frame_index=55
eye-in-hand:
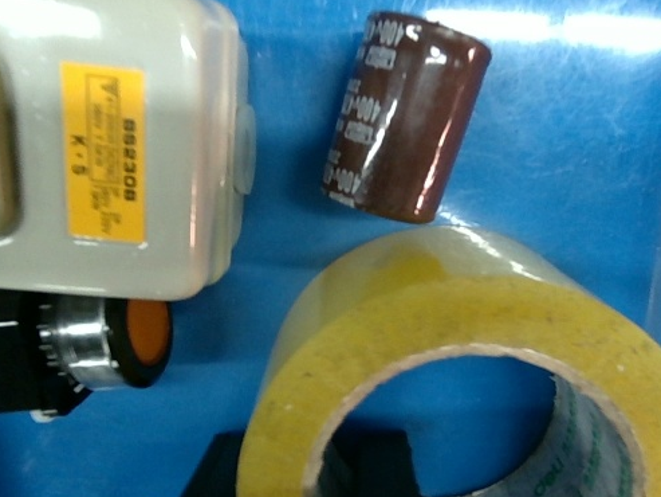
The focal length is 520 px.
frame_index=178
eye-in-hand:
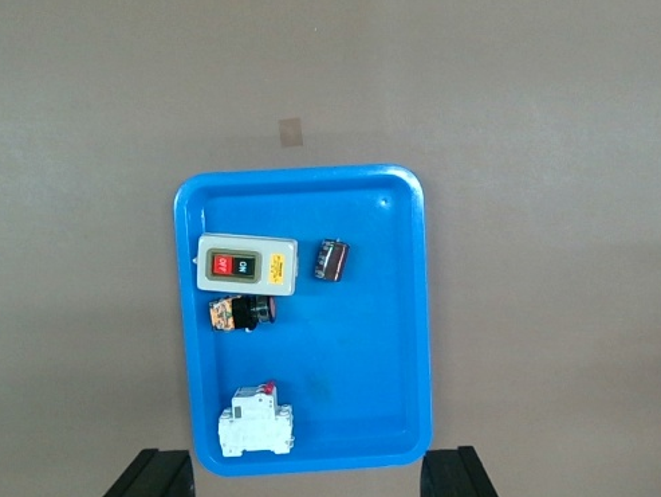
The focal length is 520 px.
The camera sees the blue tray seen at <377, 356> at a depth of 0.59 metres.
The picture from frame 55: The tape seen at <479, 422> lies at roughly 0.16 metres from the camera.
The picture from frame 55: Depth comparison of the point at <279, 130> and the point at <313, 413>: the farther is the point at <279, 130>.
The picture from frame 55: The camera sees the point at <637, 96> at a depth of 0.14 metres.
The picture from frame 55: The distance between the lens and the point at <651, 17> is 0.13 metres.
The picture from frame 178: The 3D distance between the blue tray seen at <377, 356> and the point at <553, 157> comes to 0.30 metres.
